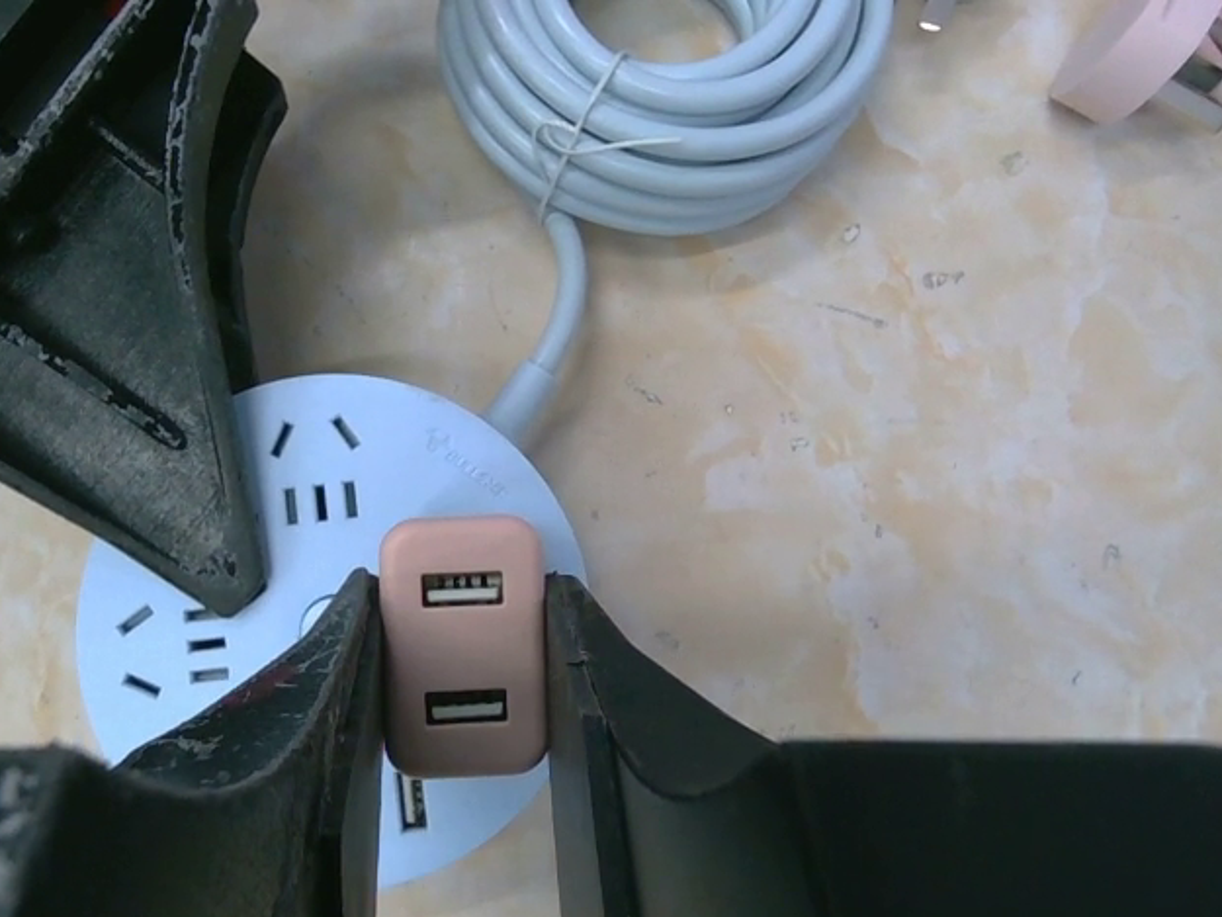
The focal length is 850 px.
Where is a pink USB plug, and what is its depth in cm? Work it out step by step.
Pixel: (464, 693)
Endpoints: (461, 519), (464, 775)
Size in pixels = √((464 - 461)² + (775 - 519)²) = 256 px
True size ≈ 3.9 cm
Distance from the camera = focal length · true size / size in pixels = 850 · 3.9 / 256 = 12.9 cm
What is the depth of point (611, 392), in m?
0.215
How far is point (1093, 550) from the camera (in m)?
0.201
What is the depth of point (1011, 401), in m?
0.208
